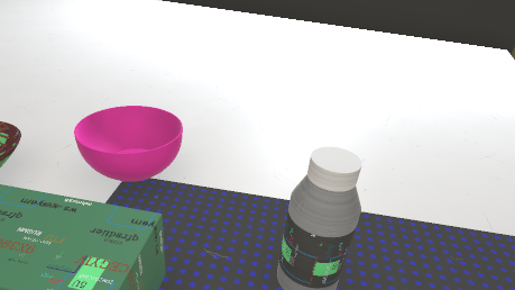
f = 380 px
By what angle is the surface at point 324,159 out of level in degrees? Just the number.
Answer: 0
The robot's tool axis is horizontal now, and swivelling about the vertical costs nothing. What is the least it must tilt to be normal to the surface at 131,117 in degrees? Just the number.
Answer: 9
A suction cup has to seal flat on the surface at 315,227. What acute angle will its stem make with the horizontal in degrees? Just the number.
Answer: 1
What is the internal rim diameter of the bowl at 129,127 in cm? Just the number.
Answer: 10.0
